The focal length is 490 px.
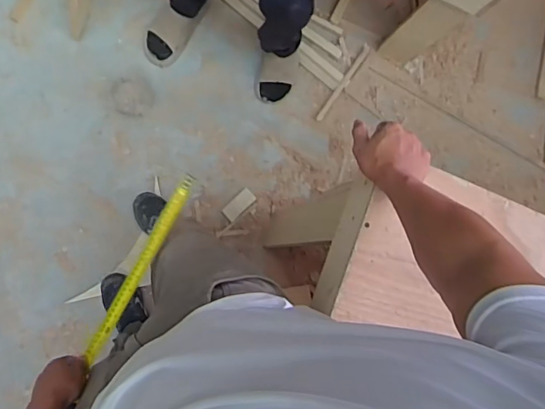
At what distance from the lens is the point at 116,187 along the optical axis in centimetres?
145.3

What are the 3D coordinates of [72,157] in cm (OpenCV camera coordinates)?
(-59.8, -14.1, 143.1)

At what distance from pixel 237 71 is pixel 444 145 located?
761mm

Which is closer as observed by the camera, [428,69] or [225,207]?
[225,207]

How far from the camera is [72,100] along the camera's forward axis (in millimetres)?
1444

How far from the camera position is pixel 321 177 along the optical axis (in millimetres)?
1602

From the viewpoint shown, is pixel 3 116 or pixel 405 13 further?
pixel 405 13

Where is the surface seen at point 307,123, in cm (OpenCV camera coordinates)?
(11.0, -25.8, 159.1)

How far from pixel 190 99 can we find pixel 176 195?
723 mm

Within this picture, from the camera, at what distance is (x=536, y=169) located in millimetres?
1758

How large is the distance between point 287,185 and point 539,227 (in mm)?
879

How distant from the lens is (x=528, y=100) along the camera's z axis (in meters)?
1.82

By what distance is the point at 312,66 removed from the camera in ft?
5.22

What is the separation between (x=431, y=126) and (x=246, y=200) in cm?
70.3

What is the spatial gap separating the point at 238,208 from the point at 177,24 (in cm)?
58.9

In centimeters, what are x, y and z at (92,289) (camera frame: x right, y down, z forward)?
(-52.2, 24.8, 139.9)

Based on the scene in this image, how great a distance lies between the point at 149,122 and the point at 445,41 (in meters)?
1.03

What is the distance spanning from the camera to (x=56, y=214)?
1410 mm

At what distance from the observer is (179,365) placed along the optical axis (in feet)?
1.54

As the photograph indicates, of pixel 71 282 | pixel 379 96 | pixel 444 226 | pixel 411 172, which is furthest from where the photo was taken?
pixel 379 96

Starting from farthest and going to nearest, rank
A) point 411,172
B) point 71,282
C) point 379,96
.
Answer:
1. point 379,96
2. point 71,282
3. point 411,172

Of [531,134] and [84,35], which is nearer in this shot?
[84,35]

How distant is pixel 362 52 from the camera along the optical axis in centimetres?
164.6
